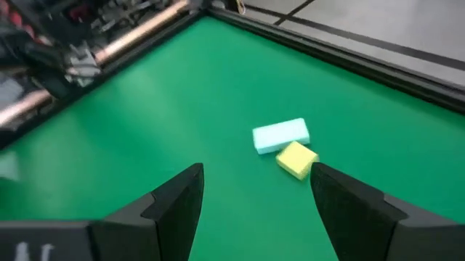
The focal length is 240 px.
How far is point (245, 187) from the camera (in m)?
0.261
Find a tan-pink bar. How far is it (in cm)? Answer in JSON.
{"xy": [168, 14], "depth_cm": 59.7}
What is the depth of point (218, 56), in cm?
43.7
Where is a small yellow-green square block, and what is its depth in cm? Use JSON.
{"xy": [296, 159], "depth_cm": 24.6}
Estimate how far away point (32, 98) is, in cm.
52.8
